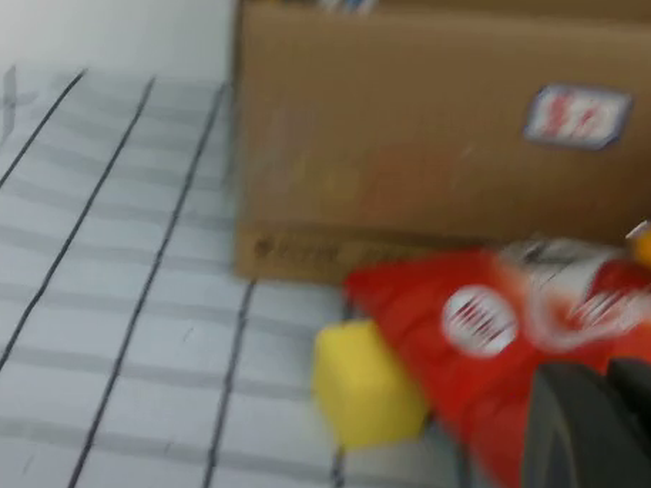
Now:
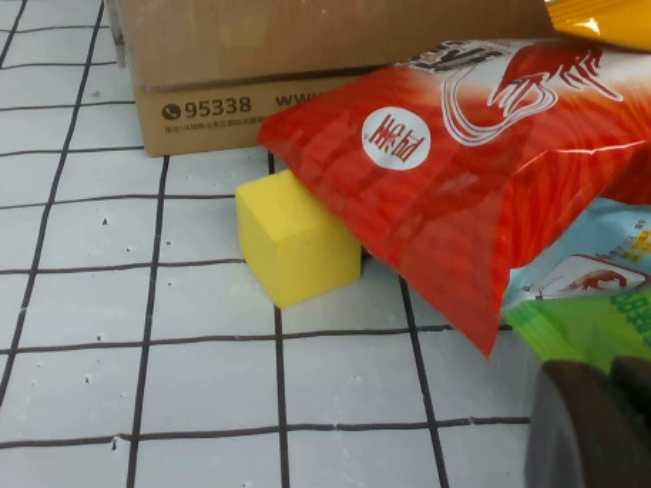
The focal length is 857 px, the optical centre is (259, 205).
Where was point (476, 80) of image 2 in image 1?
[563, 283]
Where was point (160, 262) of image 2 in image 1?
[234, 376]
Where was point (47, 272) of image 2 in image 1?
[131, 367]
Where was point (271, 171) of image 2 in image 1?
[348, 315]
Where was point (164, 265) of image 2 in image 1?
[237, 380]
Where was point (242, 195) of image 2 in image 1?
[326, 338]
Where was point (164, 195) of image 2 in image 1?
[246, 315]
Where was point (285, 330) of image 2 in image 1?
[345, 471]
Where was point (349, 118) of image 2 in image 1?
[436, 290]
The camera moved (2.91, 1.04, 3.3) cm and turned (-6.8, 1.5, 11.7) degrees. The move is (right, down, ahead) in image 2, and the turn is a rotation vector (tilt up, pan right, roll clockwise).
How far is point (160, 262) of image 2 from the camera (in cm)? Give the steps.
Match in image 1: (234, 376)
Lens distortion: small
Corrected for the turn = (234, 376) rotated by (6.8, -1.5, -11.7) degrees = (237, 277)
Shift in x = 237 - 160 = 77 px
Pixels from centre = 237 - 259 = -22 px
Depth = (focal length * move right - pixels from centre * move ahead) / shift = (857 * 2.91 - (-22) * 3.3) / 77 = (2493.87 - (-72.6)) / 77 = 2566.47 / 77 = 33.3 cm
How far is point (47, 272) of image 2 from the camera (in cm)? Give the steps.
Match in image 1: (131, 367)
Lens distortion: small
Corrected for the turn = (131, 367) rotated by (6.8, -1.5, -11.7) degrees = (135, 289)
Shift in x = 135 - 47 = 88 px
Pixels from centre = 135 - 259 = -124 px
Depth = (focal length * move right - pixels from centre * move ahead) / shift = (857 * 2.91 - (-124) * 3.3) / 88 = (2493.87 - (-409.2)) / 88 = 2903.07 / 88 = 33.0 cm
